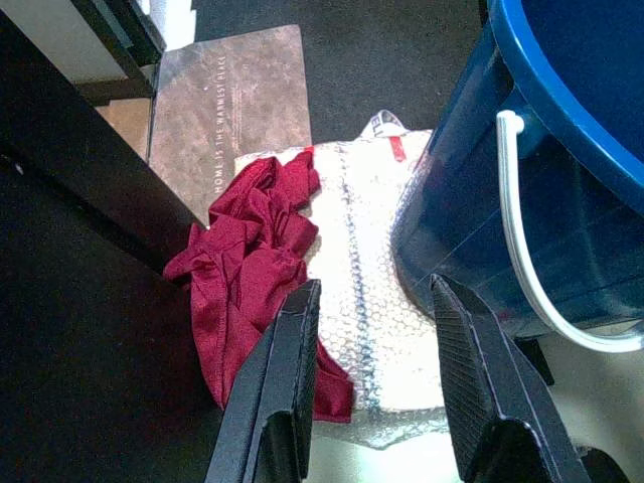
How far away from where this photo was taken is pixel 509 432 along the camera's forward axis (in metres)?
0.07

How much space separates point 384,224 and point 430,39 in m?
0.64

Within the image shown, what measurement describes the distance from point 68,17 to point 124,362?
0.86 m

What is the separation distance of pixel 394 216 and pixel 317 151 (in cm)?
16.0

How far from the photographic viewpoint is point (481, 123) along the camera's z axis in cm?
27.4

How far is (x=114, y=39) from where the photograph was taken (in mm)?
904

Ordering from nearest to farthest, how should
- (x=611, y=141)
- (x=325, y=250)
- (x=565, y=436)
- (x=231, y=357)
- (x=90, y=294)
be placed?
1. (x=565, y=436)
2. (x=611, y=141)
3. (x=90, y=294)
4. (x=231, y=357)
5. (x=325, y=250)

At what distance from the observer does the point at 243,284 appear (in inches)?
16.84

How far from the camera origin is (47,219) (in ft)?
0.87

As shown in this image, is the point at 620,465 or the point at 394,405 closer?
the point at 394,405

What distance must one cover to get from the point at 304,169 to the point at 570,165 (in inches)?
15.07

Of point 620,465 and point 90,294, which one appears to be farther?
point 620,465

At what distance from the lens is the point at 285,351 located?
0.08 m

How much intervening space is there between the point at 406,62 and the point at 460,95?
2.298ft

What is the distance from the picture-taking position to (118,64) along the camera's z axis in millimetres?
961

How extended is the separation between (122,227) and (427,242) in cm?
28.4

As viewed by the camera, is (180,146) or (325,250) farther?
(180,146)

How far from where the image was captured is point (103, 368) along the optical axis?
0.29 meters

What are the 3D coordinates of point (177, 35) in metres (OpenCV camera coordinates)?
(-0.398, -0.563, 1.105)

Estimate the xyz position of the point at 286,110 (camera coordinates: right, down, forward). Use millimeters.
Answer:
(-87, -302, 928)

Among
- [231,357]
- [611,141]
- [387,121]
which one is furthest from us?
[387,121]

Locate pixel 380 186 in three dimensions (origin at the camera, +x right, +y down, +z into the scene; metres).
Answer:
(0.076, -0.078, 0.560)

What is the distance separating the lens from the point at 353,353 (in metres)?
0.46
